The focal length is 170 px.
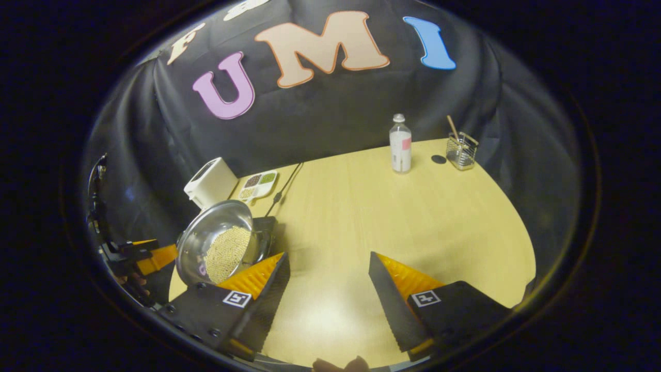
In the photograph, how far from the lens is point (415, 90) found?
41.0 cm

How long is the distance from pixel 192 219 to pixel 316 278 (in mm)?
801

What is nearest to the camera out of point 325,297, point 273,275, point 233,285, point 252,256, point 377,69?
point 233,285

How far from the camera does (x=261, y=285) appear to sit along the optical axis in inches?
3.37

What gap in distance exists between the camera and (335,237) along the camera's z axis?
0.37 metres

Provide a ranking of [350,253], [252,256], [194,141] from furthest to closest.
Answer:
[194,141], [350,253], [252,256]

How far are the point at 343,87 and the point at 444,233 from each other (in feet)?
1.76

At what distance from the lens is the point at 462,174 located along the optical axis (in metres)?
0.39

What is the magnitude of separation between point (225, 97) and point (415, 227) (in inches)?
29.39

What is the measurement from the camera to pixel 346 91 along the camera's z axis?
440 mm

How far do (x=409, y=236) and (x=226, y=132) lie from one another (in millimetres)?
720

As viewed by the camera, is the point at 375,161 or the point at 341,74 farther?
the point at 375,161

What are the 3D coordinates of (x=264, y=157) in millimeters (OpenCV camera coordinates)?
(-281, -154, 642)

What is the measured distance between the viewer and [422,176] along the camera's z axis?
0.44 metres

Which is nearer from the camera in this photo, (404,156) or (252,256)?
(252,256)

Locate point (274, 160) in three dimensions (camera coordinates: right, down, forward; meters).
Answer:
(-0.237, -0.142, 0.653)

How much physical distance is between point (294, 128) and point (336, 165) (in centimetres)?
21.8

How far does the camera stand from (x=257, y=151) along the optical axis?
61.5 cm

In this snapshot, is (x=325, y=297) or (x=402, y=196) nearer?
(x=325, y=297)

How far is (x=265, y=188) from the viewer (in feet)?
1.84

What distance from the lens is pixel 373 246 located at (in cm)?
32.3

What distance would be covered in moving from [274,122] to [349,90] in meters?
0.29

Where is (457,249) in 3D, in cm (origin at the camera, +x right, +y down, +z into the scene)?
(25.5, 13.5, 24.4)
